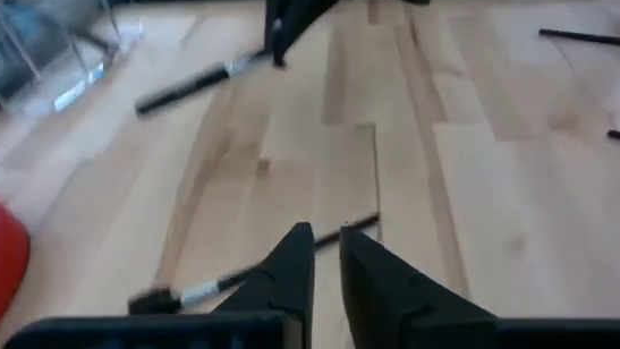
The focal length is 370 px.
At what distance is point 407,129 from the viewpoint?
0.946 feet

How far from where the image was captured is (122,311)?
0.192m

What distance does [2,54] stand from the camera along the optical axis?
0.325 metres

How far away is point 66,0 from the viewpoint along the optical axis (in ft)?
1.123

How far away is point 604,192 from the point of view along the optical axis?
0.235 meters

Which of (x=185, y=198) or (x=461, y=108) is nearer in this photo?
(x=185, y=198)

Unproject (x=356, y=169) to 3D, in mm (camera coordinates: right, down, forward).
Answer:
(33, -4, 261)

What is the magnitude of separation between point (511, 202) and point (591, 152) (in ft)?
0.267

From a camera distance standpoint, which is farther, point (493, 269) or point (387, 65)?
point (387, 65)

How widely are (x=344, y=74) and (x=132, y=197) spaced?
217 mm

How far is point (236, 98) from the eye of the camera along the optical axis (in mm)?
333

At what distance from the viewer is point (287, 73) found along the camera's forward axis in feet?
1.176

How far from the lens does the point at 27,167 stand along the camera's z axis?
0.283 meters

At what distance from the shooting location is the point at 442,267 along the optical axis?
20.3 centimetres

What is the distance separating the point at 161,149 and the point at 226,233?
0.358 ft

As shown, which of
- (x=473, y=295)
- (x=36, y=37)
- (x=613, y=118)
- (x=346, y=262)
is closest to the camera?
(x=346, y=262)

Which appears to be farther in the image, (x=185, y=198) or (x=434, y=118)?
(x=434, y=118)

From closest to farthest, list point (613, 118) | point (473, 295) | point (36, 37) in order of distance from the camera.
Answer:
point (473, 295) → point (613, 118) → point (36, 37)

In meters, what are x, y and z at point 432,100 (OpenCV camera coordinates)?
(0.103, -0.063, 0.314)

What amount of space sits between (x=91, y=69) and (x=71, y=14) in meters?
0.054

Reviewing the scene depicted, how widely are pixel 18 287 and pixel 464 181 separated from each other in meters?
0.283

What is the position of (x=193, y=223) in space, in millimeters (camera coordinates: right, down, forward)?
(-75, 32, 232)

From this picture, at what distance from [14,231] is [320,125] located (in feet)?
0.722
